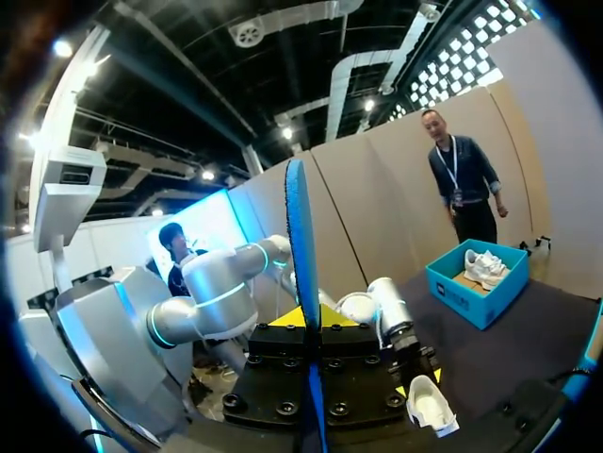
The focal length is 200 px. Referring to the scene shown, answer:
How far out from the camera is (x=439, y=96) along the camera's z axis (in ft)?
10.880

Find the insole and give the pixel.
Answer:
[301,282]

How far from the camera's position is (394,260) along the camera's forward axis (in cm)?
198.1

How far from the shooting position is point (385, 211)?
1.946 m

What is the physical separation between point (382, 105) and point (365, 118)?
72.5 cm

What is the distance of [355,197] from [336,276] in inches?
32.04

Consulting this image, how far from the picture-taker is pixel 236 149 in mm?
5051

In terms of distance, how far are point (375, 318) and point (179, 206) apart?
238.31 inches

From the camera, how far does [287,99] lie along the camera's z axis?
4223mm

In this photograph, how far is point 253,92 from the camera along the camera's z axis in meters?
3.520

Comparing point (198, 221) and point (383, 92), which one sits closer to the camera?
point (198, 221)

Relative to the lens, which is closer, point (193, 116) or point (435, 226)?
point (435, 226)

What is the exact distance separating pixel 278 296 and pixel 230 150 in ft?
15.234

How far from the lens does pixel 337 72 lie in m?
3.513

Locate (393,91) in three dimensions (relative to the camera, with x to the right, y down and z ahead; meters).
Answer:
(2.385, -4.272, 4.557)

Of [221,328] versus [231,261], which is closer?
[221,328]

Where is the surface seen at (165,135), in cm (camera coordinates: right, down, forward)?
(-333.4, -215.4, 309.6)

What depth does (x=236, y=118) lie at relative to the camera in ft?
13.329
